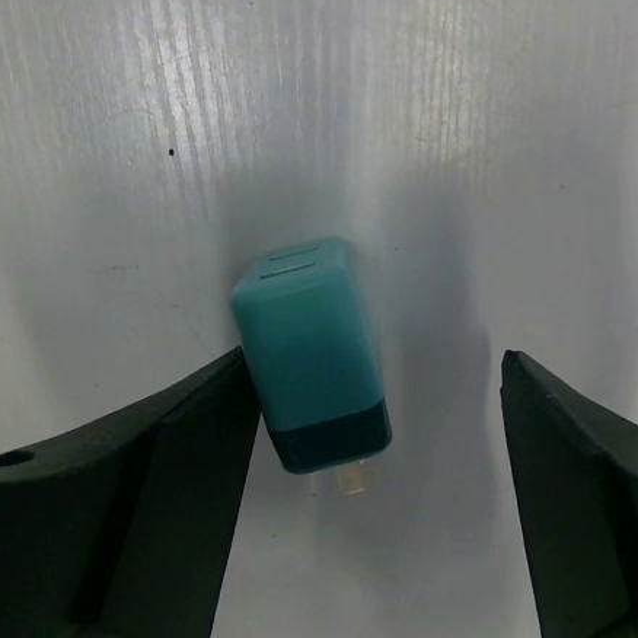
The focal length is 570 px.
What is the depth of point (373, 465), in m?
0.175
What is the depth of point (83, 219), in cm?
14.4
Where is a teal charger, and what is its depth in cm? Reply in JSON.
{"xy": [297, 309], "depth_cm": 11.8}
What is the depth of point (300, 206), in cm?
14.9
